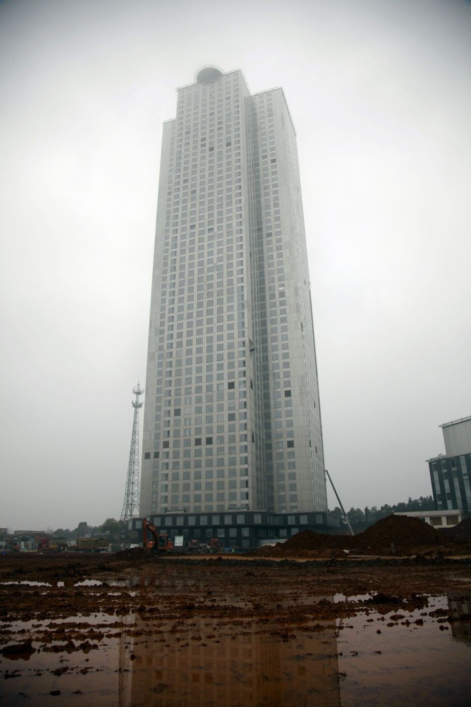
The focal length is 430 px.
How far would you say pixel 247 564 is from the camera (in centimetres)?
4684

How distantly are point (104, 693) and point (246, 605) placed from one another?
10702 mm

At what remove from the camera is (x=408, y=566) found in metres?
37.7

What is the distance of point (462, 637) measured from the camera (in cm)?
1232

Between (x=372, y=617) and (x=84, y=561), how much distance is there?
157 ft

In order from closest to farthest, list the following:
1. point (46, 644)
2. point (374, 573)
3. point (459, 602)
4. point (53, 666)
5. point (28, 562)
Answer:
1. point (53, 666)
2. point (46, 644)
3. point (459, 602)
4. point (374, 573)
5. point (28, 562)

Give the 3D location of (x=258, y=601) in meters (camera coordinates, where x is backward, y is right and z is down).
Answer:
(-19.42, 1.02, 11.08)

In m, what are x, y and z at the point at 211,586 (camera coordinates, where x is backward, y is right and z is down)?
(-25.97, -1.43, 13.94)

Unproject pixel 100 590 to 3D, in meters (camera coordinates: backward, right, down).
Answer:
(-23.59, -7.34, 12.88)

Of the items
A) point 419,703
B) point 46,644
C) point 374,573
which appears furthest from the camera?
point 374,573

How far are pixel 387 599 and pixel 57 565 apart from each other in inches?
1457

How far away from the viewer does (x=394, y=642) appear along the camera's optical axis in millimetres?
12133

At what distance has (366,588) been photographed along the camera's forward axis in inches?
902

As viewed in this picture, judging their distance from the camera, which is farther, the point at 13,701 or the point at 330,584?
the point at 330,584

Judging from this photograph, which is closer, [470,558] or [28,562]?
[470,558]

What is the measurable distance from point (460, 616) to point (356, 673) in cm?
722

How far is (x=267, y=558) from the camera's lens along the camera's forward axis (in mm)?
59844

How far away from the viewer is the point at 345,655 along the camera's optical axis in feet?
36.0

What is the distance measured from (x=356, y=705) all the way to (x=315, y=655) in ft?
10.1

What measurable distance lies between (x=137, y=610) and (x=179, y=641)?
5.72 m

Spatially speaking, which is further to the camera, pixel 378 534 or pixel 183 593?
pixel 378 534

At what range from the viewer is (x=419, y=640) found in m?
12.2

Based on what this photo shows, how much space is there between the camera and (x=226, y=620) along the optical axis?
1527cm
